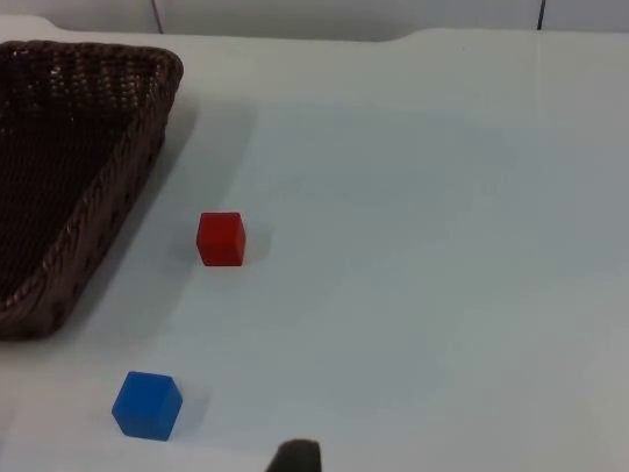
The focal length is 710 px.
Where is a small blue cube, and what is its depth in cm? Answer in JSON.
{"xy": [148, 405], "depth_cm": 42.4}
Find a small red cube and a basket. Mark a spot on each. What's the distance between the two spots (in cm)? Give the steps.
Small red cube: at (220, 237), depth ≈ 51.5 cm
Basket: at (61, 173), depth ≈ 59.4 cm
Gap across the image ≈ 15.7 cm
Depth gap = 59.4 - 51.5 = 7.9 cm
Distance = √(gap across the image² + depth gap²) = √(15.7² + 7.9²) = 17.6 cm
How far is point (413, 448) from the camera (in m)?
0.43
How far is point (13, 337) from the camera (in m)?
0.48
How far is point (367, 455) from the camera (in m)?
0.43
